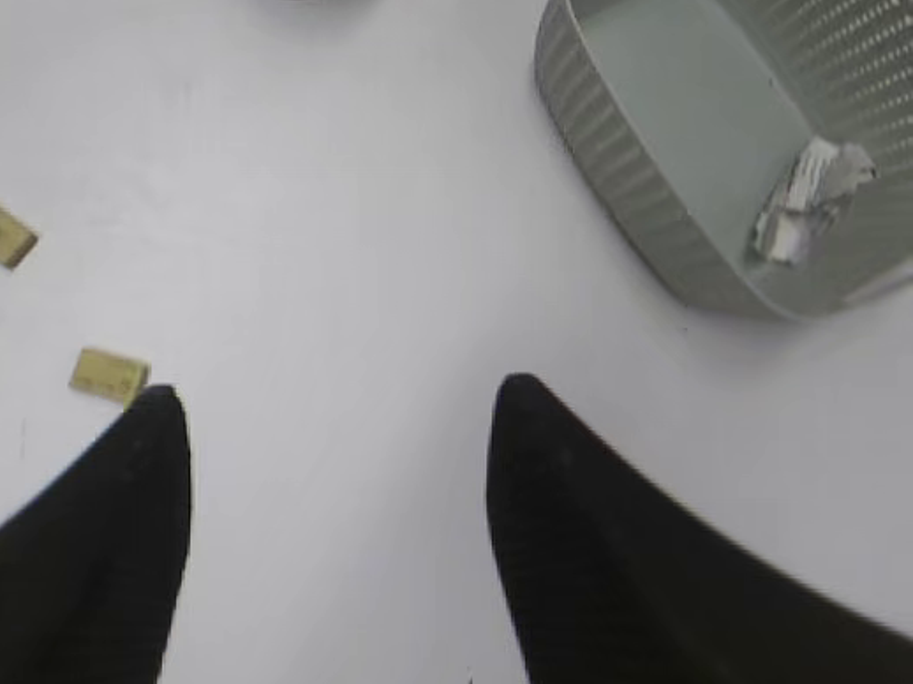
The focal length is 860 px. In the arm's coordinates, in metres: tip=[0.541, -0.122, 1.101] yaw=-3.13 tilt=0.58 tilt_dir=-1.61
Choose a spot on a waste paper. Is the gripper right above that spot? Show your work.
Waste paper: pixel (808, 198)
Spot straight below the gripper: (312, 411)
Error right in the image: about 0.257 m
Error up in the image: about 0.106 m
Image right, in the arm's axes = (cos(yaw), sin(yaw)) = (cos(-3.13), sin(-3.13)) = (-1.000, -0.012)
Image up, in the arm's axes = (-sin(yaw), cos(yaw)) = (0.012, -1.000)
Move = error right * image right + error up * image up = 0.257 * (-1.000, -0.012) + 0.106 * (0.012, -1.000) = (-0.256, -0.109) m
Target = tip + move = (0.541, -0.122) + (-0.256, -0.109) = (0.285, -0.231) m
Distance to move = sqrt((-0.256)^2 + (-0.109)^2) = 0.278 m
Lined up (within 0.02 m)? 0.278 >= 0.02, so no
